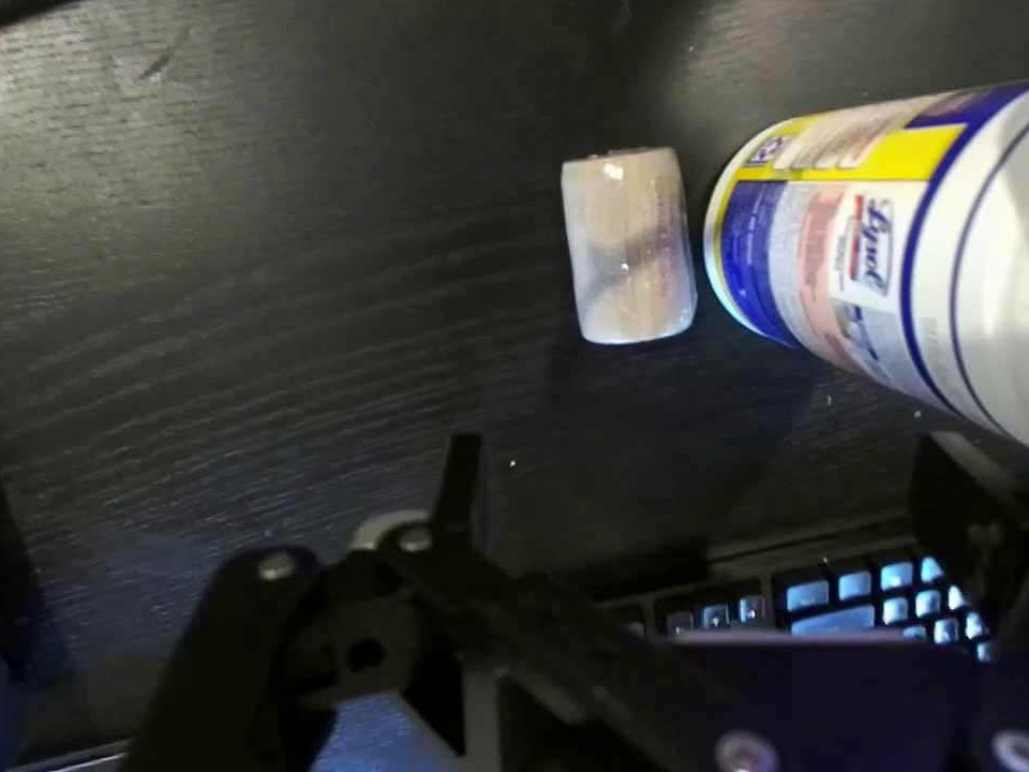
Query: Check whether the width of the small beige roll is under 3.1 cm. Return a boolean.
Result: False
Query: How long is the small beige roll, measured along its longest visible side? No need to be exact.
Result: 8 cm
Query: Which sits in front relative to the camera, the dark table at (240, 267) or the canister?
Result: The canister
